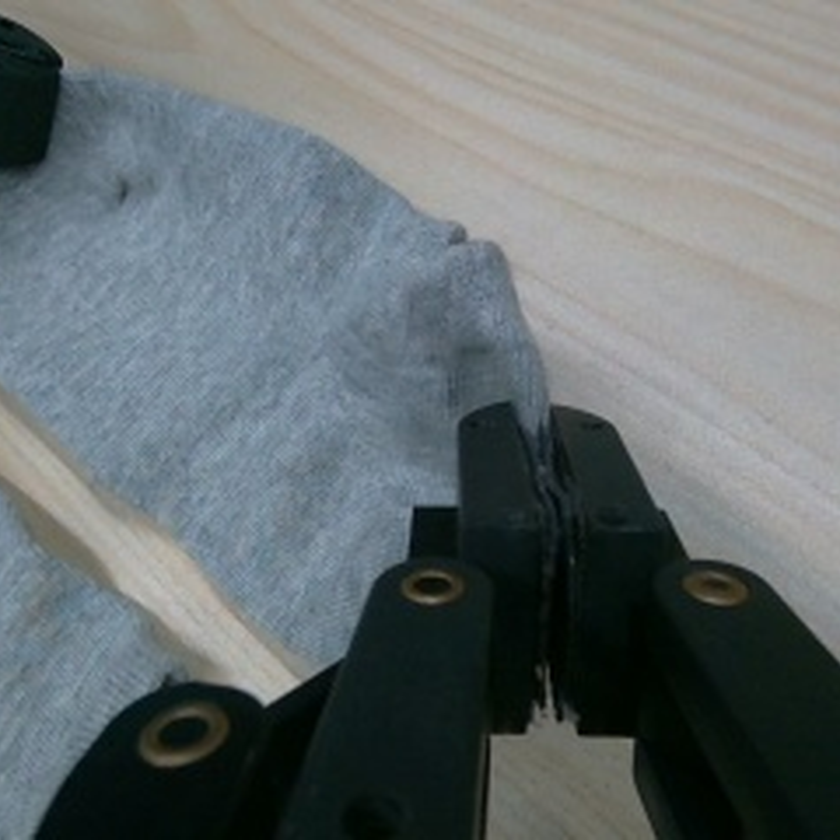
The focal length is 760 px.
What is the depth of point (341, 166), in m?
0.154
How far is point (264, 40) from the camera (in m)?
0.197
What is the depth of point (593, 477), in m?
0.084
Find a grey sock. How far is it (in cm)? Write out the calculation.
Location: (250, 330)
Edge pixels: (87, 465), (354, 164)
Size in pixels = sqrt((354 - 87)**2 + (465 - 164)**2) = 402 px
Physical size ~ 7.8 cm
Distance from the camera = focal length * physical size / size in pixels = 760 * 7.8 / 402 = 14.7 cm
